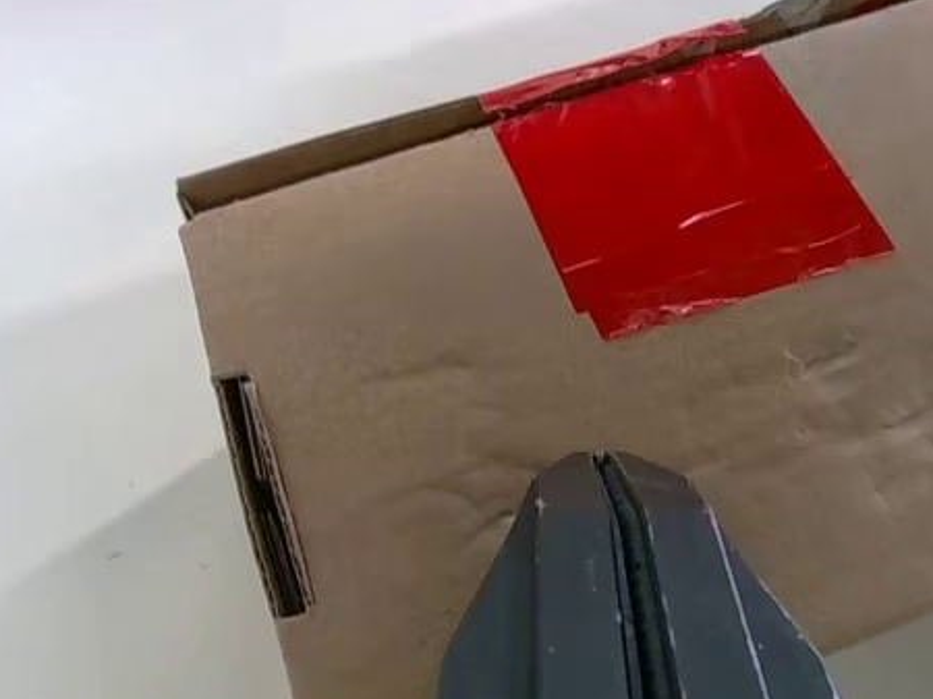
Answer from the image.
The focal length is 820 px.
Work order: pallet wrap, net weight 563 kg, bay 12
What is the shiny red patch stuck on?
The cardboard box
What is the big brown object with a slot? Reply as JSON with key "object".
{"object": "cardboard box"}
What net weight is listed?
563 kg
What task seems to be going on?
The gripper seems to be reaching toward a closed cardboard box, perhaps to handle or open it.
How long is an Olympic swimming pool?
50 metres
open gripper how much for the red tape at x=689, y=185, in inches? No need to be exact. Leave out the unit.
2
